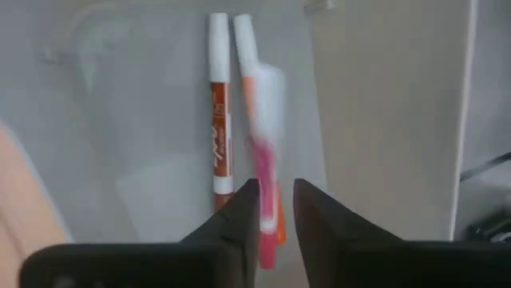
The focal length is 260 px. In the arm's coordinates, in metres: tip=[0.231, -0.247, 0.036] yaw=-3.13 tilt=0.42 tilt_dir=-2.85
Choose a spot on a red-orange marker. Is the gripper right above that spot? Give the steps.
Red-orange marker: pixel (219, 104)
Going straight down, the gripper lands at: (237, 157)
Offset right in the picture ≈ -0.013 m
Offset up in the picture ≈ 0.032 m
Picture right, in the arm's axes = (cos(yaw), sin(yaw)) = (cos(-3.13), sin(-3.13)) = (-1.000, -0.012)
Picture up, in the arm's axes = (-sin(yaw), cos(yaw)) = (0.012, -1.000)
Move = offset right · picture right + offset up · picture up = -0.013 · (-1.000, -0.012) + 0.032 · (0.012, -1.000) = (0.013, -0.032) m
Target = tip + move = (0.231, -0.247) + (0.013, -0.032) = (0.244, -0.279) m
Length of the move = √(0.013² + (-0.032)²) = 0.035 m
Lined up (within 0.02 m)? 0.035 ≥ 0.02, so no
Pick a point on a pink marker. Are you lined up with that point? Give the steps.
Pink marker: pixel (267, 152)
Going straight down, the gripper lands at: (237, 157)
Offset right in the picture ≈ 0.017 m
Offset up in the picture ≈ 0.003 m
Picture right, in the arm's axes = (cos(yaw), sin(yaw)) = (cos(-3.13), sin(-3.13)) = (-1.000, -0.012)
Picture up, in the arm's axes = (-sin(yaw), cos(yaw)) = (0.012, -1.000)
Move = offset right · picture right + offset up · picture up = 0.017 · (-1.000, -0.012) + 0.003 · (0.012, -1.000) = (-0.017, -0.003) m
Target = tip + move = (0.231, -0.247) + (-0.017, -0.003) = (0.214, -0.250) m
Length of the move = √((-0.017)² + (-0.003)²) = 0.017 m
Lined up (within 0.02 m)? 0.017 < 0.02, so yes
